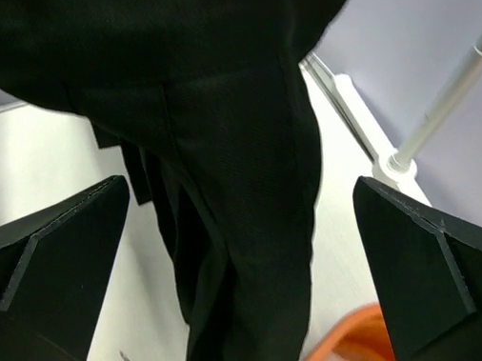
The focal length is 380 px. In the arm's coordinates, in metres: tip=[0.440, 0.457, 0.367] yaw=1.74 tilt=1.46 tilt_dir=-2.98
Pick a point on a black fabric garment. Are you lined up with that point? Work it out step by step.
Black fabric garment: pixel (176, 47)
Going straight down, the gripper lands at: (233, 178)
Error right in the image ≈ -0.019 m
Error up in the image ≈ 0.007 m
Image right, in the arm's axes = (cos(yaw), sin(yaw)) = (cos(1.74), sin(1.74)) = (-0.168, 0.986)
Image up, in the arm's axes = (-sin(yaw), cos(yaw)) = (-0.986, -0.168)
Move = error right × image right + error up × image up = -0.019 × (-0.168, 0.986) + 0.007 × (-0.986, -0.168) = (-0.004, -0.020) m
Target = tip + move = (0.440, 0.457) + (-0.004, -0.020) = (0.436, 0.437) m
Distance to move = √((-0.004)² + (-0.020)²) = 0.02040 m
Lined up (within 0.02 m)? 0.02040 ≥ 0.02, so no
